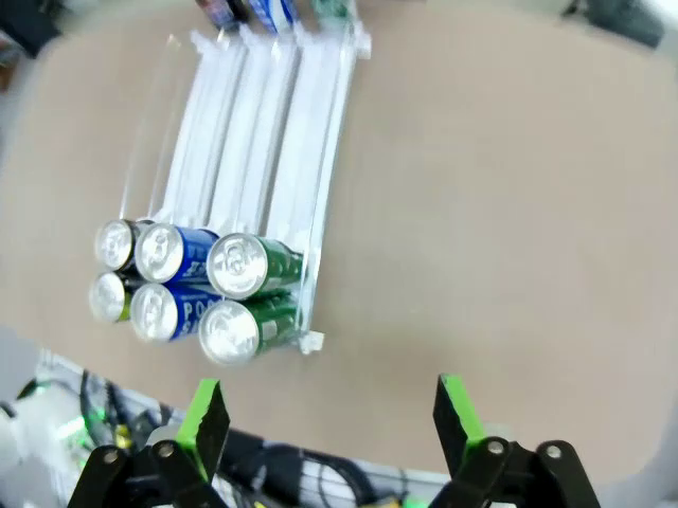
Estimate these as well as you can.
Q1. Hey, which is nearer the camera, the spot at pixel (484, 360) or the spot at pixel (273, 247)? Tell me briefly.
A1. the spot at pixel (273, 247)

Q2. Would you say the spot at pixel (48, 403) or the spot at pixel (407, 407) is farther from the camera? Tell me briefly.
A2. The spot at pixel (48, 403) is the farther one.

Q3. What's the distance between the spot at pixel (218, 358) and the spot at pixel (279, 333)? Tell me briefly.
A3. Close to 2.4 in.

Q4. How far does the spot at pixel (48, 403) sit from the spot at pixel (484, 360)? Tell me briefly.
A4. Around 30.8 in, point to point.

